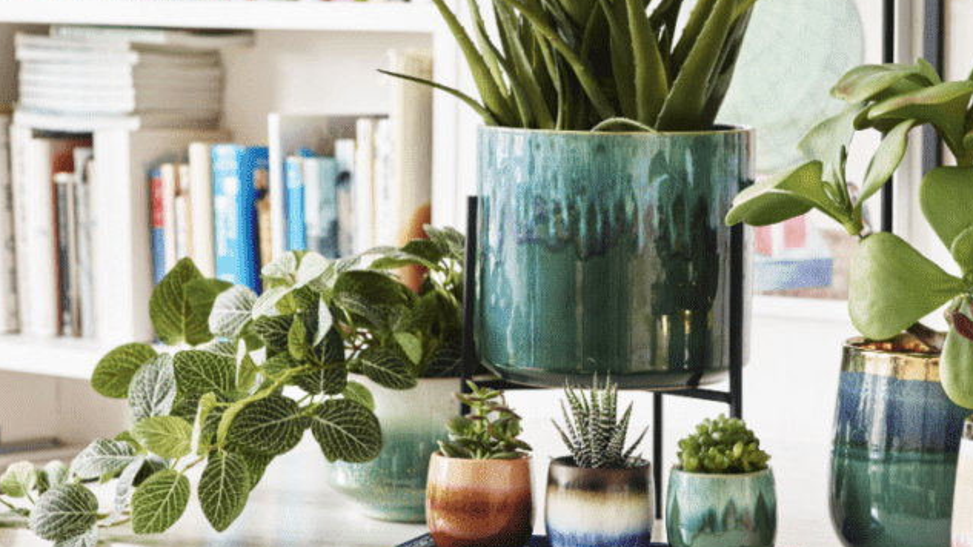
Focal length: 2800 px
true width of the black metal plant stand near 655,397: 0.21 meters
